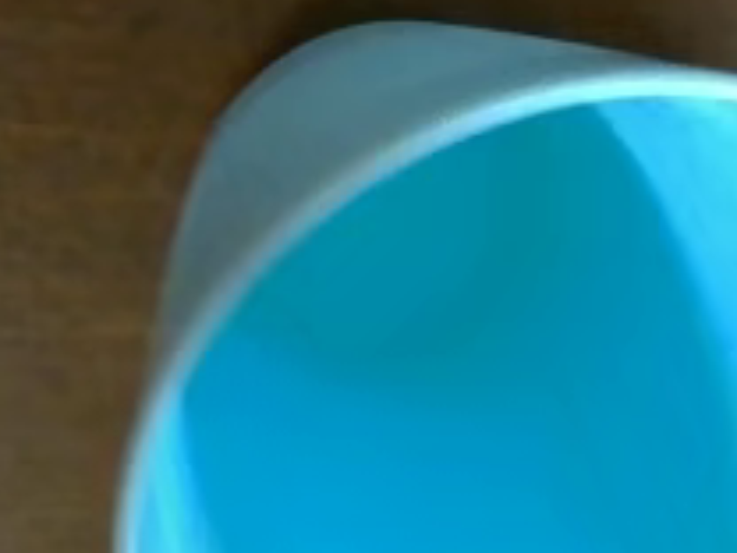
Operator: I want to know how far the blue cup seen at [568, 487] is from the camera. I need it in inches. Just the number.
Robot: 5.9
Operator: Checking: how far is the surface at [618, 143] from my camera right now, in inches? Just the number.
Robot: 6.4
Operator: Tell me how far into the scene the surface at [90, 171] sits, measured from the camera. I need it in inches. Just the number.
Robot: 6.3
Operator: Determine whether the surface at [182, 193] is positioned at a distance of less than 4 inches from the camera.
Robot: No.
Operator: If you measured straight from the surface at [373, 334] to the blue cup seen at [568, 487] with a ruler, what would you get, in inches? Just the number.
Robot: 1.5
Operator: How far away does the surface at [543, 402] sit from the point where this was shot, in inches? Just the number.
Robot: 6.4
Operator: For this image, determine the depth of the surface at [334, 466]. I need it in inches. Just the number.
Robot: 6.2
